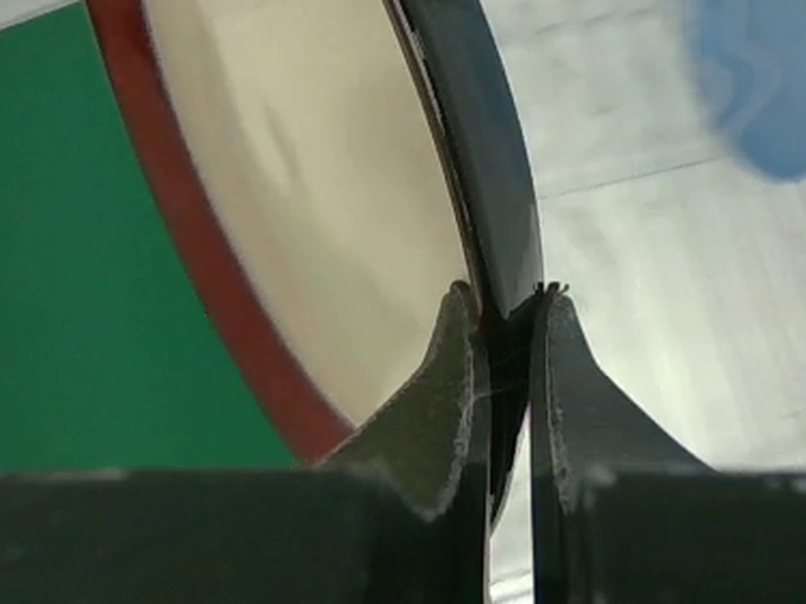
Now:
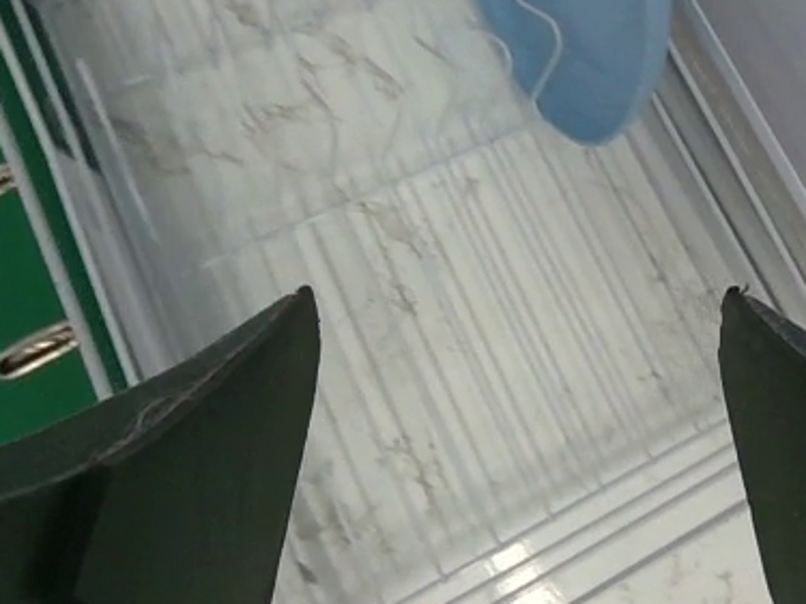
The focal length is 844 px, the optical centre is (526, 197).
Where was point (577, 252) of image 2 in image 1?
[744, 286]
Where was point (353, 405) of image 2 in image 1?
hidden
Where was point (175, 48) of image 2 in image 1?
hidden
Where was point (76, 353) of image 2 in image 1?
hidden
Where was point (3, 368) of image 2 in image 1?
hidden
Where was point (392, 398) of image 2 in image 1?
hidden
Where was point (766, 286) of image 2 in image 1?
out of view
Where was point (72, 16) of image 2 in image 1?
hidden
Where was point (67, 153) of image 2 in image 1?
hidden
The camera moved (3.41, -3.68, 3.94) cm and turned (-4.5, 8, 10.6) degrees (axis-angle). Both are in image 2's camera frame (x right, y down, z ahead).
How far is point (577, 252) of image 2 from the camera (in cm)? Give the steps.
In image 1: (744, 286)
Lens distortion: small
Without the rotation = (744, 286) rotated by (4.5, -8, -10.6) degrees = (628, 189)
Shift in y = 189 - 252 = -63 px
Pixels from centre = 189 - 197 = -8 px
Depth = (focal length × move down - pixels from centre × move ahead) / shift = (844 × (-3.68) - (-8) × 3.94) / (-63) = (-3105.92 - (-31.52)) / (-63) = -3074.4 / (-63) = 48.8 cm
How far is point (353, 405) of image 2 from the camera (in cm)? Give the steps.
In image 1: hidden, so can't triangulate
Estimated depth ≈ 44.1 cm
